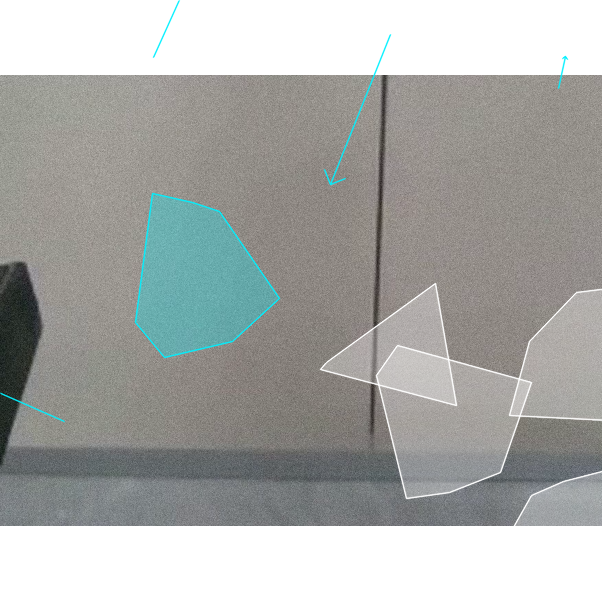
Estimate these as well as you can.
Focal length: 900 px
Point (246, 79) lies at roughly 535mm from the camera.
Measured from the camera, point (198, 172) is 581mm away.
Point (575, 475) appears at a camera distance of 846mm.
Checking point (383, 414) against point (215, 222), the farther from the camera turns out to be point (383, 414).
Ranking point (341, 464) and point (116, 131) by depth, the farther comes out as point (341, 464).
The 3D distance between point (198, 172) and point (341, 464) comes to 374mm.
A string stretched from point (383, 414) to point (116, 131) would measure 324mm.
